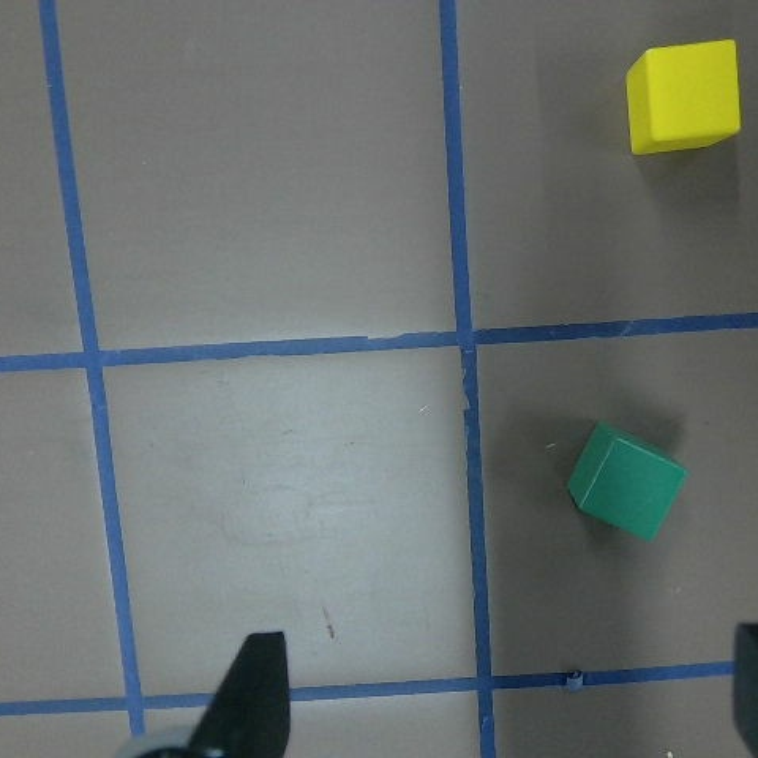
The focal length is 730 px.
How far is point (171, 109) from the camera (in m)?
0.447
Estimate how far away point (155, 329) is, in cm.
46.6
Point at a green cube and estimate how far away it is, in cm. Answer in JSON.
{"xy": [624, 482], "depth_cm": 43.4}
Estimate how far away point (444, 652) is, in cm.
50.1
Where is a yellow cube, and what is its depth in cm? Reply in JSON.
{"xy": [681, 86], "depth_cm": 40.5}
